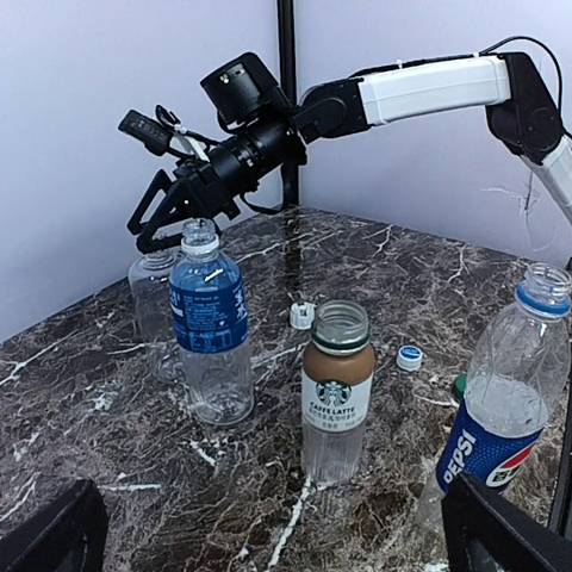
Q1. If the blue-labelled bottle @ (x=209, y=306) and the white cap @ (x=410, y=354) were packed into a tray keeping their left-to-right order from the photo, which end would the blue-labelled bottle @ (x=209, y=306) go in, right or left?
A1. Left

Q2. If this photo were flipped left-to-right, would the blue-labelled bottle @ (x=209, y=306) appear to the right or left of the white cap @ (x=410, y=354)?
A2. Right

